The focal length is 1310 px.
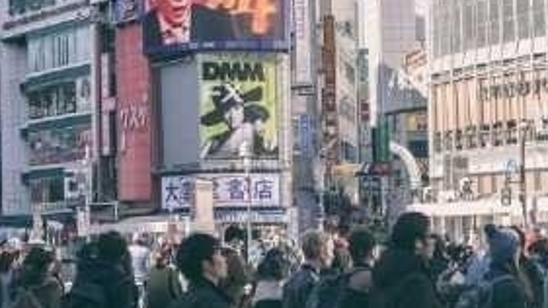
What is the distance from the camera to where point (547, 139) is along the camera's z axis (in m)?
57.0

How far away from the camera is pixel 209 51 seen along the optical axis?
6497 cm

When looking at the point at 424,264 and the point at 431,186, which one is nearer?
the point at 424,264

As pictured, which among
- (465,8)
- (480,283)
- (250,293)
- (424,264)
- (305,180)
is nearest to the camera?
(424,264)

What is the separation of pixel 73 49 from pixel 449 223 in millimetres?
25301

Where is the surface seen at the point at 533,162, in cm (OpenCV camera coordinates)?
(1152, 39, 5766)

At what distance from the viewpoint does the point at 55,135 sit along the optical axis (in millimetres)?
77049

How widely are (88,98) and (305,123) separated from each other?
12078mm

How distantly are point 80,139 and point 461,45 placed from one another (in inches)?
912

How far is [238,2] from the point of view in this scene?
212 ft

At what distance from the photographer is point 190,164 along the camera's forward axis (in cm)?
6582

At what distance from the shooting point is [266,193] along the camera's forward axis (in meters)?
63.9

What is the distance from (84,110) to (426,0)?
20569mm

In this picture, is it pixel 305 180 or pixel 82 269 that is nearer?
pixel 82 269

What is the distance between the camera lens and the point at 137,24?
226 ft

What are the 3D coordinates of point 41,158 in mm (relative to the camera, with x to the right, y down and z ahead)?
(-13550, 285, 78656)

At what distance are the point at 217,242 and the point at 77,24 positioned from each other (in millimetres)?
68789

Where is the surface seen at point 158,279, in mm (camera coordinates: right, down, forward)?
(-1060, 1166, 12314)

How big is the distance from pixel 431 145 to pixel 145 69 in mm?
15208

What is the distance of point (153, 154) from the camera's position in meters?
68.2

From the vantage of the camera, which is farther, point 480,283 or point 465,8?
point 465,8

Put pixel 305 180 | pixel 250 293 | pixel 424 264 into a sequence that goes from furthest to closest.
pixel 305 180, pixel 250 293, pixel 424 264

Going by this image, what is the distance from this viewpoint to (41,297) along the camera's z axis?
46.6 ft
